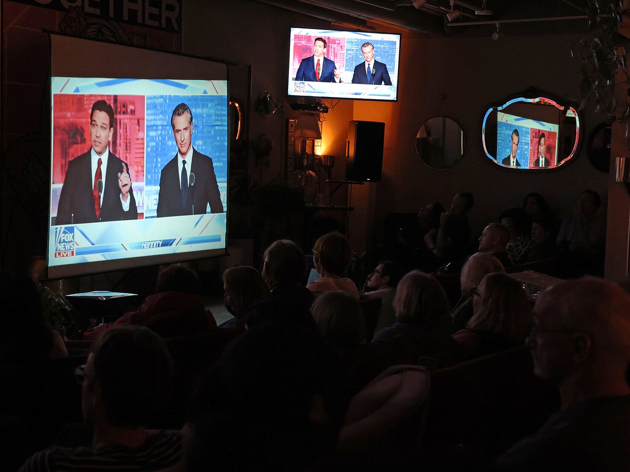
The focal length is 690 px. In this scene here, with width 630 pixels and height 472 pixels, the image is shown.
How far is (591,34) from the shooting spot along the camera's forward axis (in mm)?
4353

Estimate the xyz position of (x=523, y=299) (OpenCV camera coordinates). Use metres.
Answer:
(0.86, 0.26, 2.82)

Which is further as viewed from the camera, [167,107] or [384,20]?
[384,20]

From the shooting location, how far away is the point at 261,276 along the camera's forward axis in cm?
334

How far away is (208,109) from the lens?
6645 millimetres

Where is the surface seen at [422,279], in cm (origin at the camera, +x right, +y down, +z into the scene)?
(45, 18, 284)

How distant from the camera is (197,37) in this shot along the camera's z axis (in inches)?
280

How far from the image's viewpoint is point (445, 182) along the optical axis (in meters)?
8.95

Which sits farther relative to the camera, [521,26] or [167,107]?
[521,26]

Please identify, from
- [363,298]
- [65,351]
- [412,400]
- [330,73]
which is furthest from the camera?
[330,73]

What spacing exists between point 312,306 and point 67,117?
344cm

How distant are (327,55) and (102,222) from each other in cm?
375

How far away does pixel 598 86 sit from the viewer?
431cm

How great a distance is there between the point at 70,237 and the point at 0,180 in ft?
2.22

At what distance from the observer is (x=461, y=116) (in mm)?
8848

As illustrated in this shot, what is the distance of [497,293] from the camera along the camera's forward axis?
2.79 metres

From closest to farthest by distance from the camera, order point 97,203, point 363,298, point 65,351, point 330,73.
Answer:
1. point 65,351
2. point 363,298
3. point 97,203
4. point 330,73

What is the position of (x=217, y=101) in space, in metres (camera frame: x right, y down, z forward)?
(-0.96, -1.32, 6.77)

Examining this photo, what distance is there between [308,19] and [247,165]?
2.13 meters

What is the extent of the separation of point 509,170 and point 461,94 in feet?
3.82

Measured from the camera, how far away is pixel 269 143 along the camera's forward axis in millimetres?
8009

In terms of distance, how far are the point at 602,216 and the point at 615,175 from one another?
10.8 ft
